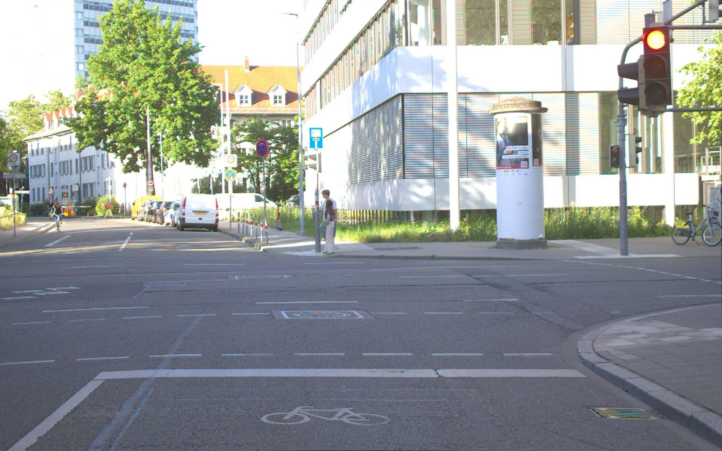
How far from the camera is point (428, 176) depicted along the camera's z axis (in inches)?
1853

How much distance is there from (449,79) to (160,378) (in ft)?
120

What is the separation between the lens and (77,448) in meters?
8.11

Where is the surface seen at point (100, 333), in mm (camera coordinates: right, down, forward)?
(-2993, 1305, 14970)

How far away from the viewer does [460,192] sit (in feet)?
155

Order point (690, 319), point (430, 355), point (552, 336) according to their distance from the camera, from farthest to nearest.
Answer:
1. point (690, 319)
2. point (552, 336)
3. point (430, 355)

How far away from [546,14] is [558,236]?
15793mm

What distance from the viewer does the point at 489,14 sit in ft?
171

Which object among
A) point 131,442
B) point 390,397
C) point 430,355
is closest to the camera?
point 131,442

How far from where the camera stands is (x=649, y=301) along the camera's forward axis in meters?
18.8

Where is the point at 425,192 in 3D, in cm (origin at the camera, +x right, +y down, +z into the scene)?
(244, -101, 4697)

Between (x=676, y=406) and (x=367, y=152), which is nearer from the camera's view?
(x=676, y=406)

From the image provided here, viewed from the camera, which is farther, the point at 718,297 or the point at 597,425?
the point at 718,297

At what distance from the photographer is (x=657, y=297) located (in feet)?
63.6

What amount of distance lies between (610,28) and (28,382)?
39422 millimetres

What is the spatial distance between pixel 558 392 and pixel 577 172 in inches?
1487

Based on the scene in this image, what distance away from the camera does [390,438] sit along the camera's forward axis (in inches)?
337

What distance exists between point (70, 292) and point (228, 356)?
9.96 meters

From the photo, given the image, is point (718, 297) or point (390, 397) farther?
point (718, 297)

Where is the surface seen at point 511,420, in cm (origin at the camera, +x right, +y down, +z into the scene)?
(109, 142, 921)

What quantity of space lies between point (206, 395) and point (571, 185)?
126ft

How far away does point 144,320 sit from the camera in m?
16.3

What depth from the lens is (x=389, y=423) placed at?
9.04 metres
